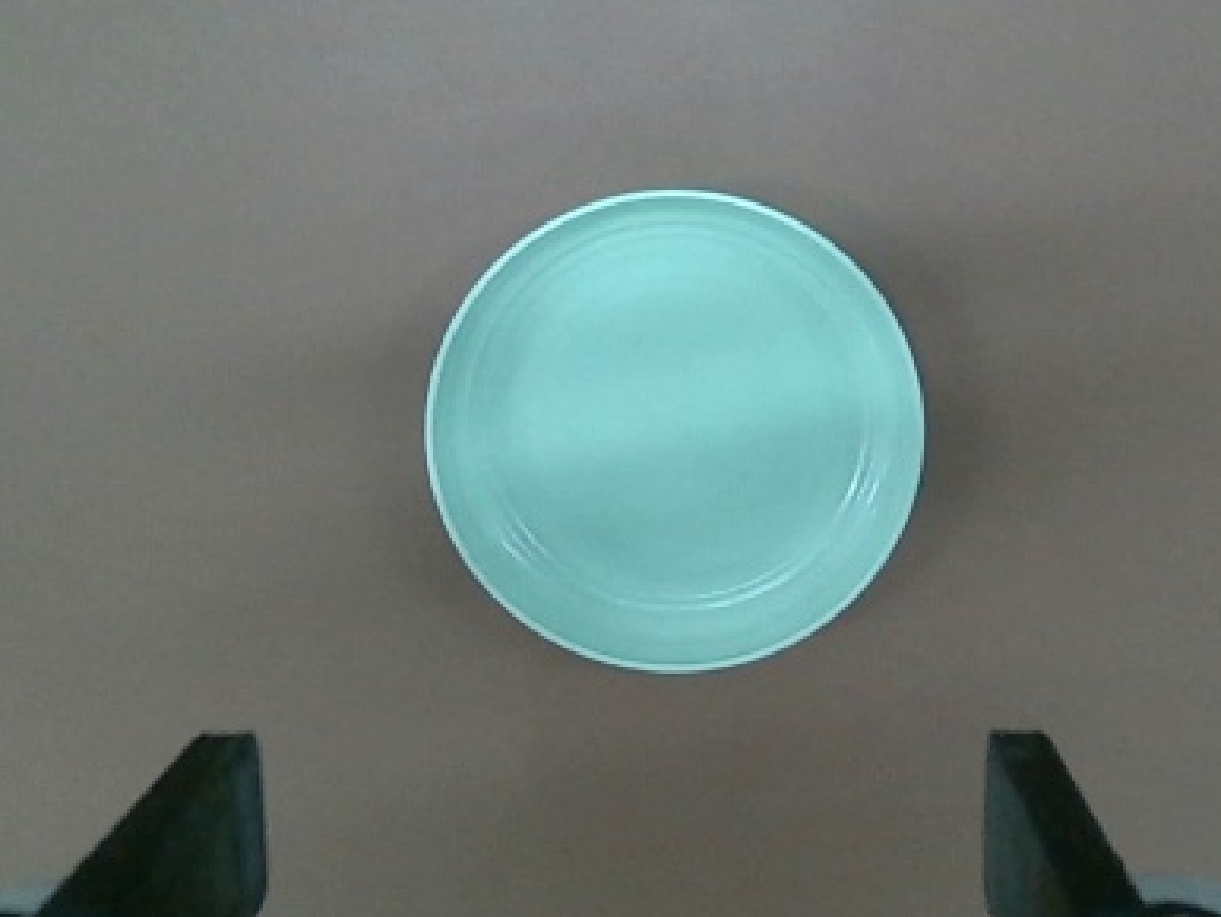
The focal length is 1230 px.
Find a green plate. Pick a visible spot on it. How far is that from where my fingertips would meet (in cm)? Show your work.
Where the fingertips would meet: pixel (628, 758), depth: about 16.4 cm
Green plate: pixel (678, 390), depth: about 50.5 cm
Forward = object depth - fingertip depth = 50.5 - 16.4 = 34.1 cm
Right of the fingertips: about -0.1 cm
Down from the fingertips: about -2.3 cm
Straight-line distance = sqrt(forward^2 + right^2 + down^2) = sqrt(34.1^2 + (-0.1)^2 + (-2.3)^2) = 34.2 cm
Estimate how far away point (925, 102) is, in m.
0.493
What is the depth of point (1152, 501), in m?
0.520
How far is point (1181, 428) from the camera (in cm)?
51.5
